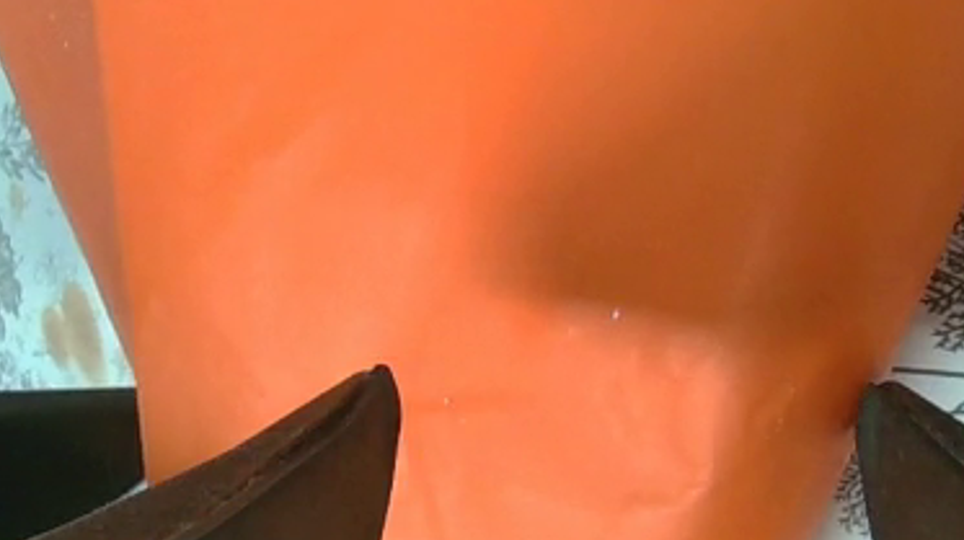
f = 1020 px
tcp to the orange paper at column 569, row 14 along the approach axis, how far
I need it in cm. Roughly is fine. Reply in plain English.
5 cm.
